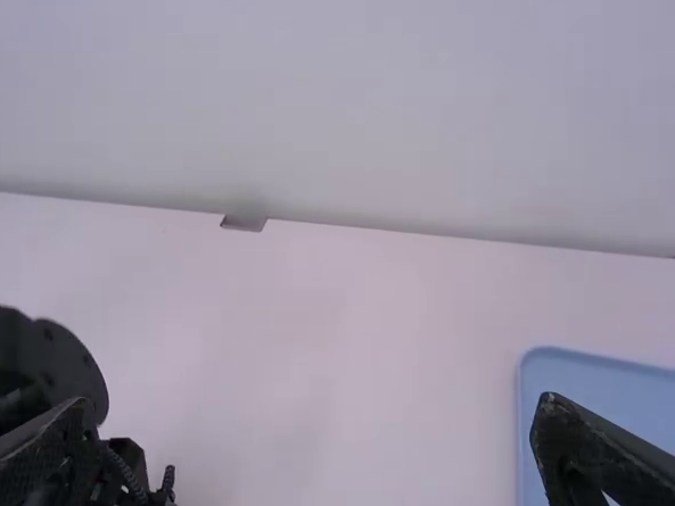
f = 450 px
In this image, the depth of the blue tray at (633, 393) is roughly 41 centimeters.
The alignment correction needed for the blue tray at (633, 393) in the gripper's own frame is 30 centimeters to the right and 22 centimeters down.
